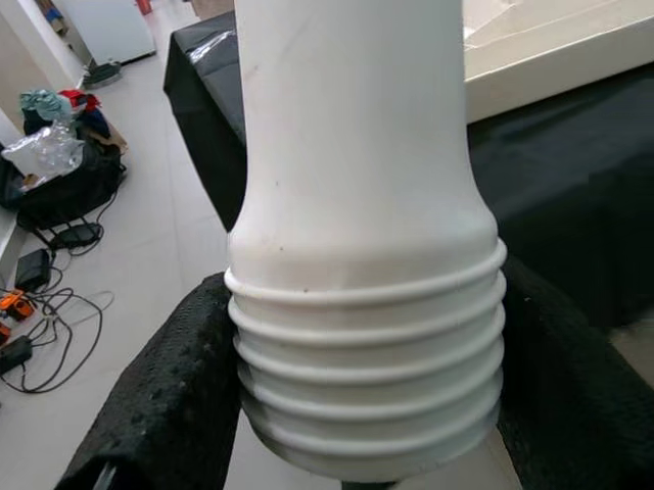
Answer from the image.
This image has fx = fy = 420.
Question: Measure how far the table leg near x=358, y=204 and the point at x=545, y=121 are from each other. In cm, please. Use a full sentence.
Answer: In the real scene, the table leg near x=358, y=204 and the point at x=545, y=121 are separated by 28.7 centimetres, point to point.

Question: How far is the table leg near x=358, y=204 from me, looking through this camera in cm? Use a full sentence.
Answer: The camera sees the table leg near x=358, y=204 at a depth of 6.1 centimetres.

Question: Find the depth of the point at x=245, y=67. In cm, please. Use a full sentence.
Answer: The camera's distance to the point at x=245, y=67 comes out to 6.8 centimetres.

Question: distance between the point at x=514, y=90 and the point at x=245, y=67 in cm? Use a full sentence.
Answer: From the point at x=514, y=90 to the point at x=245, y=67 it is 29.9 centimetres.

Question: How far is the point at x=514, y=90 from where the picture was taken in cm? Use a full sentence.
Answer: The distance between the lens and the point at x=514, y=90 is 31.0 centimetres.

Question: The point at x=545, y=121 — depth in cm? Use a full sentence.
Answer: The point at x=545, y=121 has a depth from the camera of 29.3 centimetres.

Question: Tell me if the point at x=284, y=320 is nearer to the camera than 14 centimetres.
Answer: Yes

